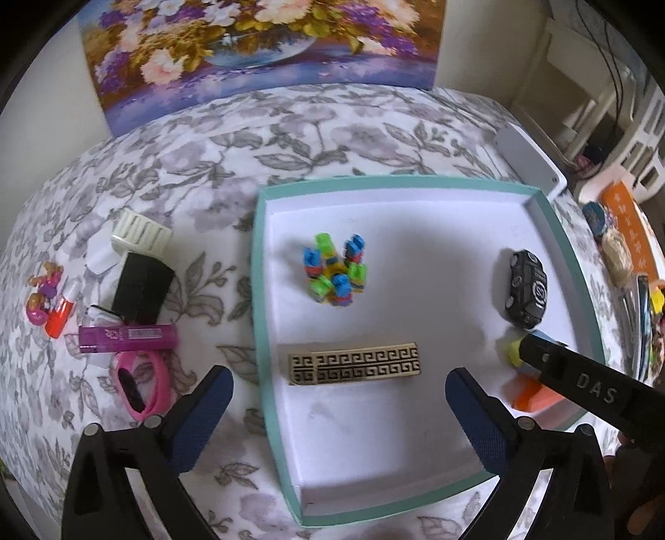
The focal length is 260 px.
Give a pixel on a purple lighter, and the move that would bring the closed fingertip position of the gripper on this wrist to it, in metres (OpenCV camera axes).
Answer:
[127,338], offset (-0.142, -0.003, -0.003)

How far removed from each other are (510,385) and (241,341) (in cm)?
20.6

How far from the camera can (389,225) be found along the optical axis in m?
0.199

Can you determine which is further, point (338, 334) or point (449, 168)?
point (449, 168)

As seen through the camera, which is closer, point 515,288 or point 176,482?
point 176,482

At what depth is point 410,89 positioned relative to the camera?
1.009ft

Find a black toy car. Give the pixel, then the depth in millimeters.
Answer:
(526,293), 157 millimeters

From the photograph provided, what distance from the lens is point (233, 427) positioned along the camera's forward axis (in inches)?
5.68

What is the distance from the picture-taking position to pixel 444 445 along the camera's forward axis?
14.2 centimetres

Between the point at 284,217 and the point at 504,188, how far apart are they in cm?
21.5

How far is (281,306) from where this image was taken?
0.173 metres

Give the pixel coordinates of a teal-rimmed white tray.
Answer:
(260, 290)

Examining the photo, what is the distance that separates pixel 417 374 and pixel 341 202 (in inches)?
5.65

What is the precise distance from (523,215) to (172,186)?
15.05 inches

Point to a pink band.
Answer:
[144, 386]

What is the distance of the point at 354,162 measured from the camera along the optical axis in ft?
0.749

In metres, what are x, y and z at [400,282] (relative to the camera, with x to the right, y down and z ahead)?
(0.046, -0.007, 0.182)

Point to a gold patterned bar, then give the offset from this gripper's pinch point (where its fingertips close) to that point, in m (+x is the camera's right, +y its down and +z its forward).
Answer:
(353,365), offset (0.010, 0.008, 0.014)

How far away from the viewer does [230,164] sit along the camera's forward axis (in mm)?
225

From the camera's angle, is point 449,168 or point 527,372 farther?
point 449,168

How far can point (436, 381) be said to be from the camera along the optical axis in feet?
0.518

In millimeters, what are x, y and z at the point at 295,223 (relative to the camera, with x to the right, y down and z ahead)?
(-33, -55, 197)

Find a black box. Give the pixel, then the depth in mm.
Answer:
(141, 288), 148 mm
